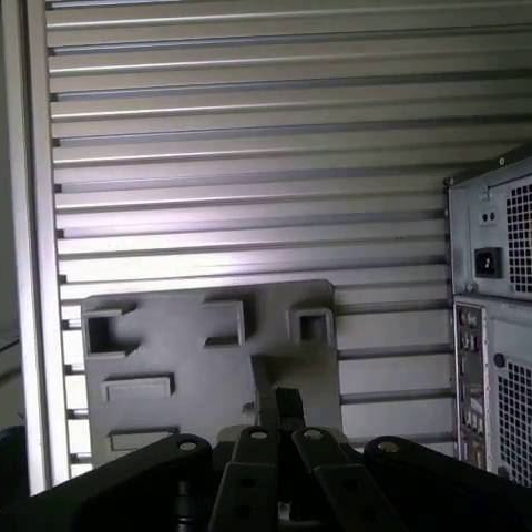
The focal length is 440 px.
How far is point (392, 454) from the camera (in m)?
0.109
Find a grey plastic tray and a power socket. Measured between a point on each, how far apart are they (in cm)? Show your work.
Grey plastic tray: pixel (207, 370), depth ≈ 37.4 cm
Power socket: pixel (488, 262), depth ≈ 33.9 cm
Offset in the image plane ≈ 23.9 cm
Depth offset = 37.4 - 33.9 = 3.5 cm
Total distance = √(offset in the image plane² + depth offset²) = √(23.9² + 3.5²) = 24.2 cm
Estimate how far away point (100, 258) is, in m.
0.382
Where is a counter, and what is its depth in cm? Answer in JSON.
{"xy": [241, 165], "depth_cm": 37.9}
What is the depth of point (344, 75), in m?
0.376
